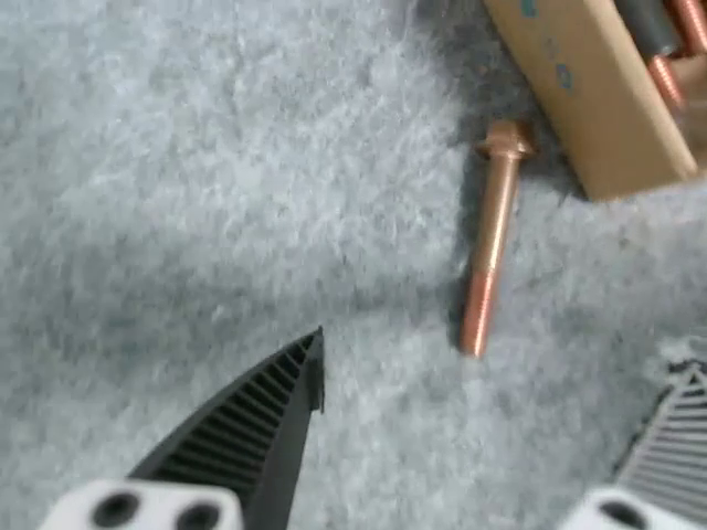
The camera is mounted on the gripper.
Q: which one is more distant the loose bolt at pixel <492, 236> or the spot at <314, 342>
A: loose bolt at pixel <492, 236>
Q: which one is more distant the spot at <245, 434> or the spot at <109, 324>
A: spot at <109, 324>
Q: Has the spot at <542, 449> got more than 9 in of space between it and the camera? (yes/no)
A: no
